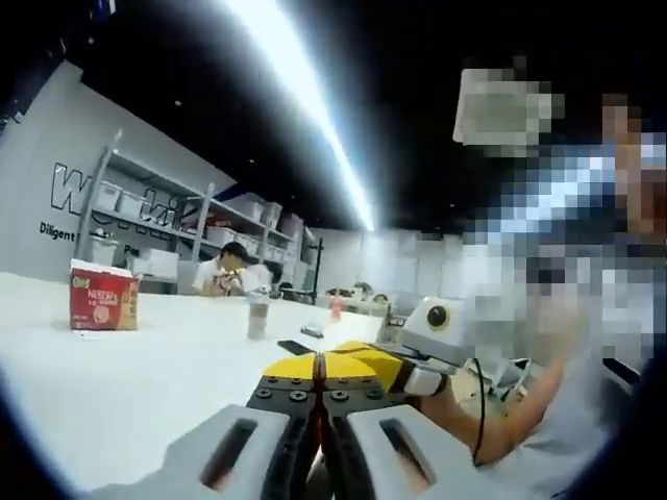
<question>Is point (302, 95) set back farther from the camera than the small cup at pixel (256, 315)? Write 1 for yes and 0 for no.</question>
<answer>1</answer>
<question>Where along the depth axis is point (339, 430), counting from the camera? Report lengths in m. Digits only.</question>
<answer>0.050</answer>
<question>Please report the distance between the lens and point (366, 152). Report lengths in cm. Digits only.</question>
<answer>263.0</answer>
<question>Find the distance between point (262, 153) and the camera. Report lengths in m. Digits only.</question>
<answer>2.909</answer>
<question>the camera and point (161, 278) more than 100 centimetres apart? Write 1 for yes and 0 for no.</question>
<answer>1</answer>
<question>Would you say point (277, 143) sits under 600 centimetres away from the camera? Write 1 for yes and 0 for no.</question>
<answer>1</answer>
